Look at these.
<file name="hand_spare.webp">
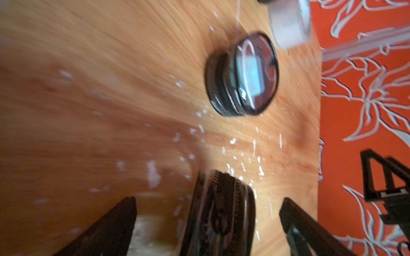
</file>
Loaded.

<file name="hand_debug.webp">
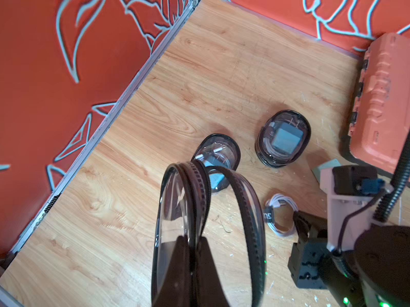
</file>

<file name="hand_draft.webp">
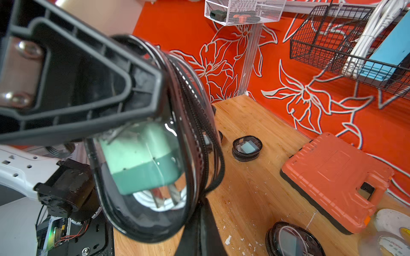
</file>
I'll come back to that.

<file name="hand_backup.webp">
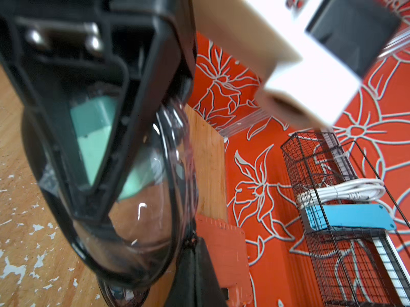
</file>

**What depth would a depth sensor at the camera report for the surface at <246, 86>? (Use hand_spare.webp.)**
Around 13.9 cm.

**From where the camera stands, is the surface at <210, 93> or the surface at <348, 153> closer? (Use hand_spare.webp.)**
The closer one is the surface at <210, 93>.

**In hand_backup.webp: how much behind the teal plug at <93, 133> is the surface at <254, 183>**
It's 62.4 cm farther away.

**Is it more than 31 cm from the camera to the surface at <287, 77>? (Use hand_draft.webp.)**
yes

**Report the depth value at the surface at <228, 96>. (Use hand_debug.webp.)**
Maybe 34.2 cm.

